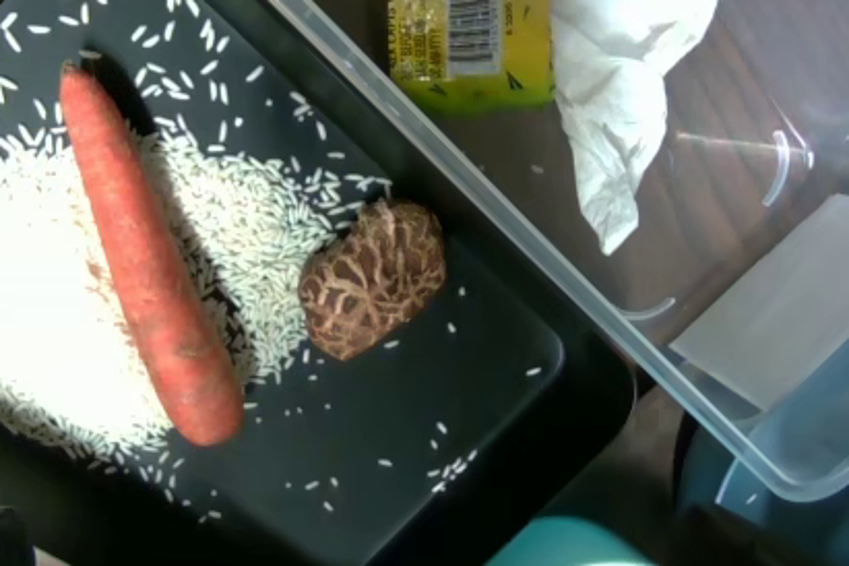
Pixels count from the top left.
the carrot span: 13.2 cm.
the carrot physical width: 2.2 cm.
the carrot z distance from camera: 22.9 cm.
